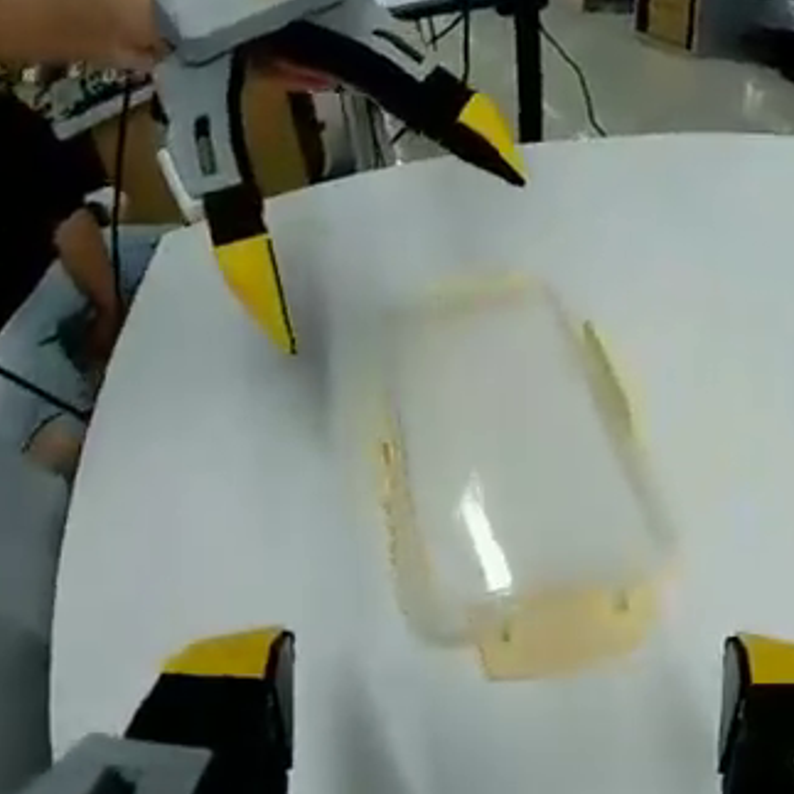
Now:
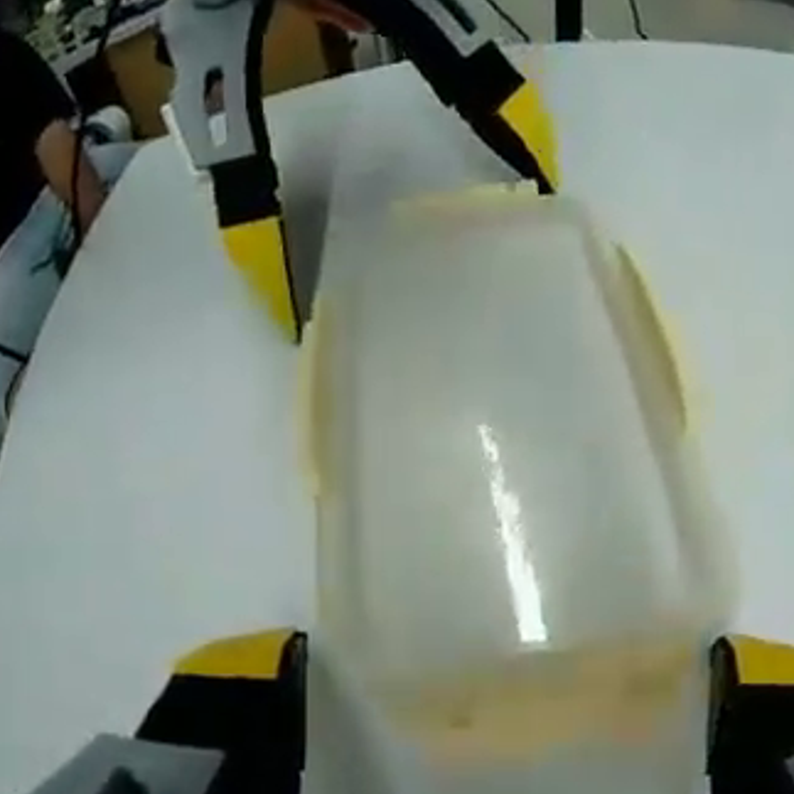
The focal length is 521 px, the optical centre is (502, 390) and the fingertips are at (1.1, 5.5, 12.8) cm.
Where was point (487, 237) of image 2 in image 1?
[478, 318]
